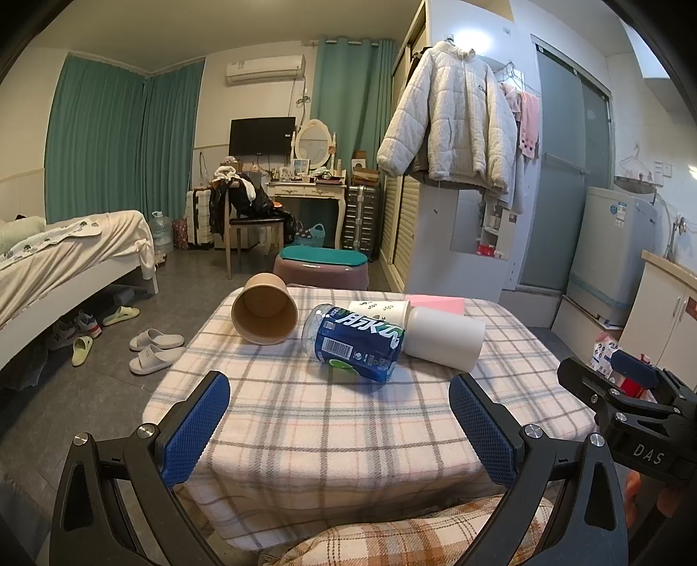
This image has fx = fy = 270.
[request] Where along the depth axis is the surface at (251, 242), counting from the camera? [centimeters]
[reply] 271.0 centimeters
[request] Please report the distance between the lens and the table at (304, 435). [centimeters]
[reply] 22.8 centimeters
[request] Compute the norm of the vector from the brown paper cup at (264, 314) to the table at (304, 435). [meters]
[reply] 0.200 meters
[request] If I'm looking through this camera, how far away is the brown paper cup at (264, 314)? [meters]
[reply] 0.380 meters
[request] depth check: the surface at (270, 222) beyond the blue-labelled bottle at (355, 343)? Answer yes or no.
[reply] yes
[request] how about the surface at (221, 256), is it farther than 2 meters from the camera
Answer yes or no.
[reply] yes
